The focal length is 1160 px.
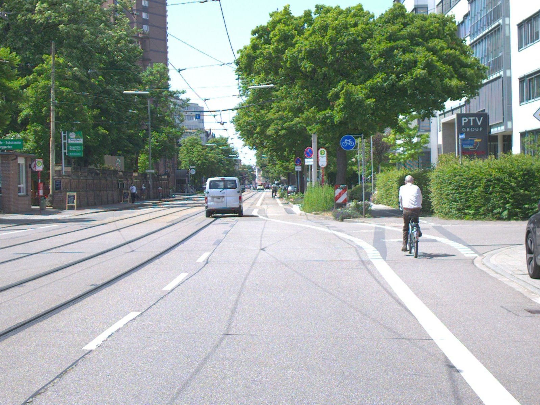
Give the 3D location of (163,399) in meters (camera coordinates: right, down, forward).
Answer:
(-0.77, 1.41, 8.36)

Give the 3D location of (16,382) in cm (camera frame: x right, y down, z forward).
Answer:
(-194, 137, 883)

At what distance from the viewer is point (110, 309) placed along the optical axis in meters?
13.9

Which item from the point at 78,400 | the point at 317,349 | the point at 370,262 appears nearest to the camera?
the point at 78,400

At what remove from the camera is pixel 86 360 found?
9.99 m

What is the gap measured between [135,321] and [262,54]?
3999 cm

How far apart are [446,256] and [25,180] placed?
151 feet

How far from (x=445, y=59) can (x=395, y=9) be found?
6206 mm

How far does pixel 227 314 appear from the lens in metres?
13.6

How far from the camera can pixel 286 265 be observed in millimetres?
21199

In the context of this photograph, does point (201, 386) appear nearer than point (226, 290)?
Yes

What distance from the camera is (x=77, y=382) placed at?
8930 mm

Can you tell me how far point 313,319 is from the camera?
1335 cm

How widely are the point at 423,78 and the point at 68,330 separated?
115 feet

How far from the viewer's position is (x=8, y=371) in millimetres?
9438

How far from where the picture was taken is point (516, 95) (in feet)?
226

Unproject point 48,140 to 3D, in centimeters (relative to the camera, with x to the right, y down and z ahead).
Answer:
(-1524, -422, 7907)

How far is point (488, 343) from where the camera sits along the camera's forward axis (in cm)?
1151

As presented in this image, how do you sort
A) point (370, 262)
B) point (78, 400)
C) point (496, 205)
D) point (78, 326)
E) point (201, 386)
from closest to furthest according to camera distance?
point (78, 400) < point (201, 386) < point (78, 326) < point (370, 262) < point (496, 205)

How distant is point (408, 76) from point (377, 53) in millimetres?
7012

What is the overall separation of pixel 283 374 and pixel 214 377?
2.36 feet

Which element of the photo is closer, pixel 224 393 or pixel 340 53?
pixel 224 393
